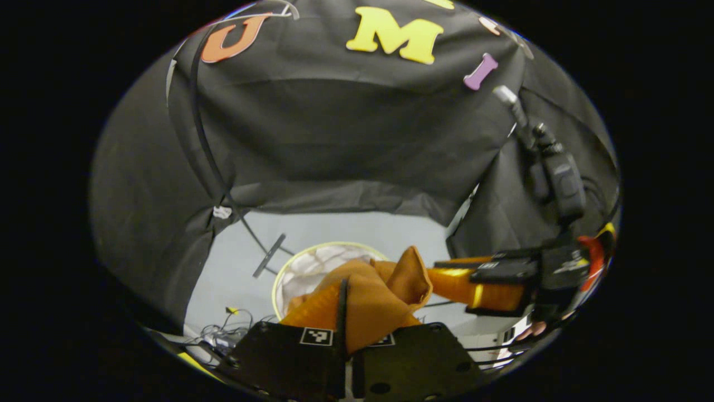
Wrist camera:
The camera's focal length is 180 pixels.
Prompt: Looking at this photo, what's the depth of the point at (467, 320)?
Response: I'd estimate 732 millimeters.

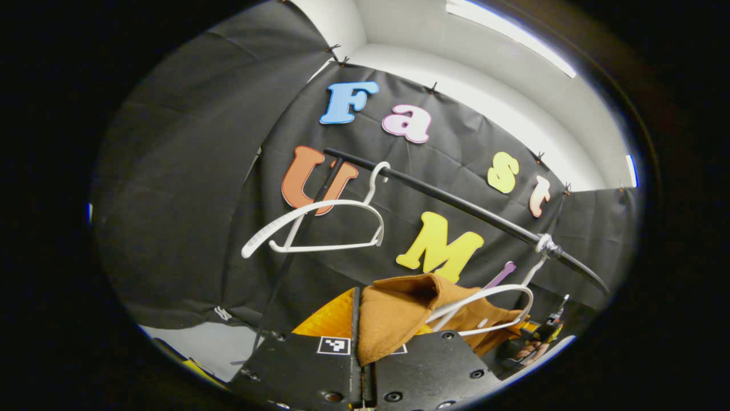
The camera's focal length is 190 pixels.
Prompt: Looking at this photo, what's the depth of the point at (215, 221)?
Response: I'd estimate 644 millimeters.

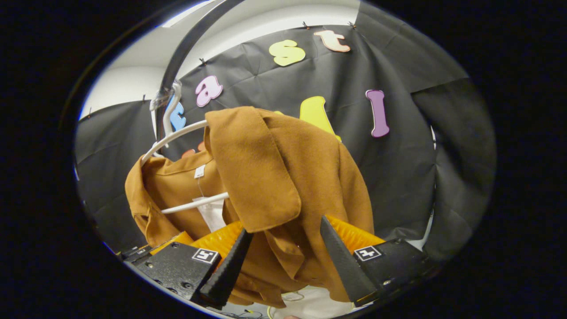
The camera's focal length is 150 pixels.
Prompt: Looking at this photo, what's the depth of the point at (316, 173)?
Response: I'd estimate 139 millimeters.

